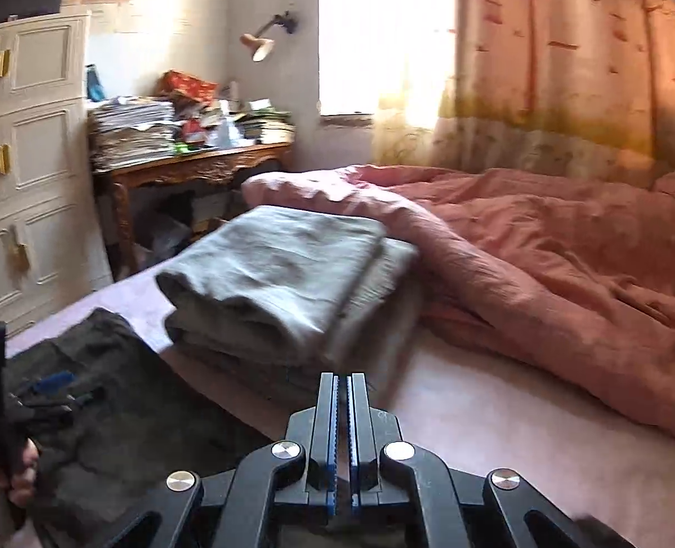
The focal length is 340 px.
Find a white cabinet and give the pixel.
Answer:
(9, 170)

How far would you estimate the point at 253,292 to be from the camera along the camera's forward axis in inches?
12.80

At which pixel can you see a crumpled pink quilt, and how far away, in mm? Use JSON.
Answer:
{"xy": [593, 276], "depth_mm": 393}

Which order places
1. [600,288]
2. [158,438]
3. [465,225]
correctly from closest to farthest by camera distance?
[158,438] < [600,288] < [465,225]

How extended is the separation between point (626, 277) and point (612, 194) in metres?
0.302

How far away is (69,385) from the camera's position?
29.5 cm

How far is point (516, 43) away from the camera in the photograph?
0.911m

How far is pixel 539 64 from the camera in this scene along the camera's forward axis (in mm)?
885

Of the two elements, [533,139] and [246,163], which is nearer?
[533,139]

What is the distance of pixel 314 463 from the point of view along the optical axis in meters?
0.071

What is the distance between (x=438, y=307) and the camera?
46.6 cm

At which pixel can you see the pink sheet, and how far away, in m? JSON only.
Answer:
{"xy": [537, 448], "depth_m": 0.261}

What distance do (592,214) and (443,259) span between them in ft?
1.297

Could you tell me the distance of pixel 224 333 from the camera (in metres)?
0.334

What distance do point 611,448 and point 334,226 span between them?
434mm

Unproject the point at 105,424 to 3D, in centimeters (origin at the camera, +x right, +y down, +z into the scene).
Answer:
(-24.1, 15.1, 26.6)

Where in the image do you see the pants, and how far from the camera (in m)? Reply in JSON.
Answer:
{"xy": [120, 420], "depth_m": 0.273}

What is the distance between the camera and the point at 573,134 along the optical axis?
34.77 inches

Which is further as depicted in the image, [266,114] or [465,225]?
[266,114]

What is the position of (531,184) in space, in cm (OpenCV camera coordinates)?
(51.2, -24.6, 77.7)

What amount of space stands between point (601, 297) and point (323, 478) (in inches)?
17.68
